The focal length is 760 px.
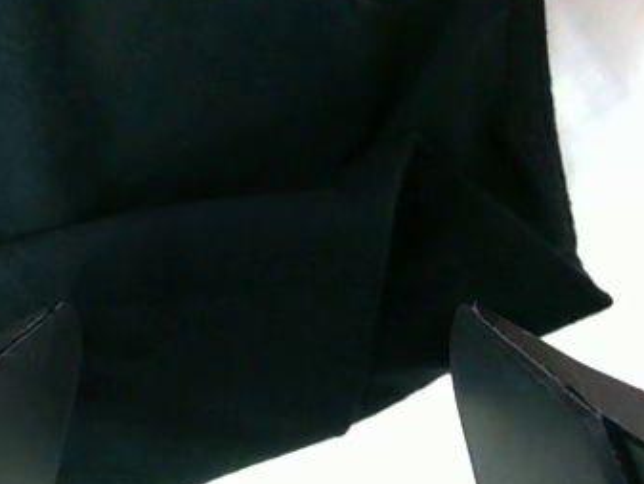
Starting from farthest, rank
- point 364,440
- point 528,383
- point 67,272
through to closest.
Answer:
1. point 364,440
2. point 67,272
3. point 528,383

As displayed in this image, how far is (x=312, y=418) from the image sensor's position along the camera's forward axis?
162 millimetres

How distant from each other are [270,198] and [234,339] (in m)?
0.03

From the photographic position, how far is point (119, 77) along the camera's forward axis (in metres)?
0.16

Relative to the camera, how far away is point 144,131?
0.533ft

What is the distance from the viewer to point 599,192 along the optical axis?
18.3cm

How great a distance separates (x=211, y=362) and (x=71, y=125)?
0.06 metres

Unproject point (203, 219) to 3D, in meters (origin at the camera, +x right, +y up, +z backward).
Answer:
(-0.025, 0.005, -0.158)

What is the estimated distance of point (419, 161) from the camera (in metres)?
0.16

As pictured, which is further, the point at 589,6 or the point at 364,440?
the point at 364,440

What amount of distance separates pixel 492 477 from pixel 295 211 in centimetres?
6.5

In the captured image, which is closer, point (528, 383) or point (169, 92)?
point (528, 383)

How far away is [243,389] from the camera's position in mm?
160

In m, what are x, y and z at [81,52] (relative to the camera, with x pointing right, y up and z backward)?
(-0.051, 0.040, -0.156)

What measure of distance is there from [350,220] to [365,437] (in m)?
0.07

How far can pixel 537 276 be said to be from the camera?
165mm

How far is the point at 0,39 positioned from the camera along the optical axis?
6.05 inches

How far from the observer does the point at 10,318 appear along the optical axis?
157mm

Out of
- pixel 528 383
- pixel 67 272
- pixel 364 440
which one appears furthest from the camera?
pixel 364 440

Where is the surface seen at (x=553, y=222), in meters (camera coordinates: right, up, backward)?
(0.051, 0.004, -0.171)

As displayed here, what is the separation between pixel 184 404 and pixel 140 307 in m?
0.02

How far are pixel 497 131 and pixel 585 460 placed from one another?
97 millimetres

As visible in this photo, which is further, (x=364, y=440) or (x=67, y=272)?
(x=364, y=440)
